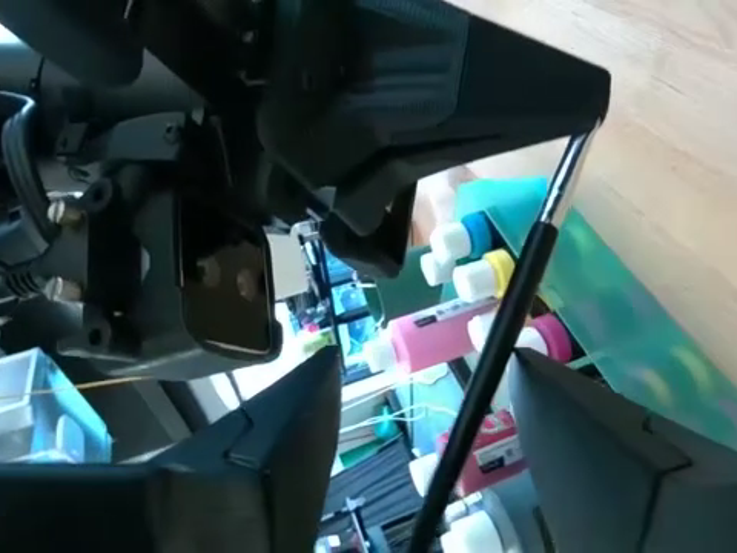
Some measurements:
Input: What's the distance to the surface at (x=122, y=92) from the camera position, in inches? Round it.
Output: About 5 inches
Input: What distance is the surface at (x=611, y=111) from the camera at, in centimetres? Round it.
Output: About 30 centimetres
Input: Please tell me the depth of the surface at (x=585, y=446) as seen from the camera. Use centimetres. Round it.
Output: About 7 centimetres
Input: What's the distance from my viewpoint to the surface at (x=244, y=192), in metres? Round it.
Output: About 0.14 metres
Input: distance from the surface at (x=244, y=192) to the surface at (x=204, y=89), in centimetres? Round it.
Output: About 3 centimetres
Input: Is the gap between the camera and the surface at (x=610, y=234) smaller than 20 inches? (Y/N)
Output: Y
